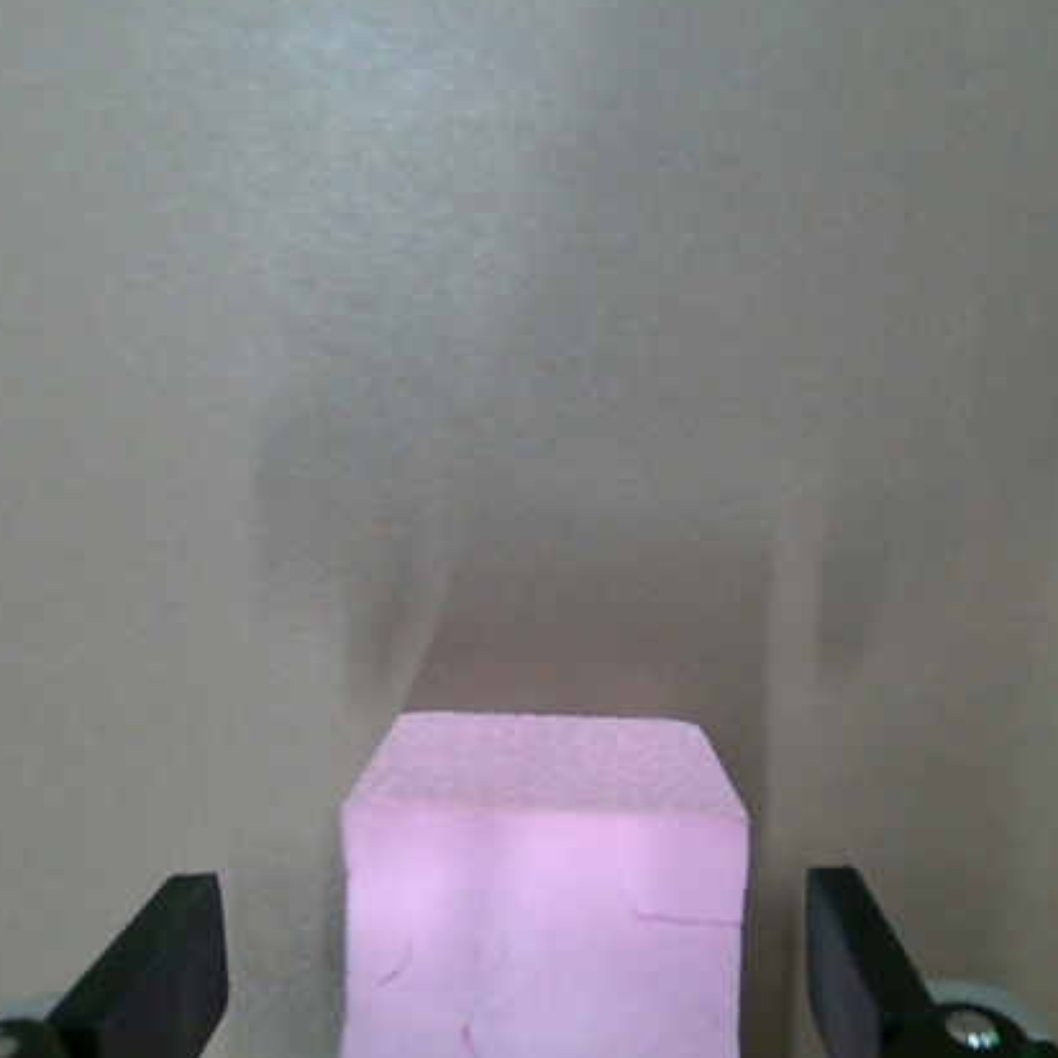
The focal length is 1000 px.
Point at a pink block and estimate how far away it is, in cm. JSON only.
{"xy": [552, 864], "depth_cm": 14.2}
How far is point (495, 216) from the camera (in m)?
0.195
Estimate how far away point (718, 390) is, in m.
0.198
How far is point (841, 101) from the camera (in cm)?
19.5
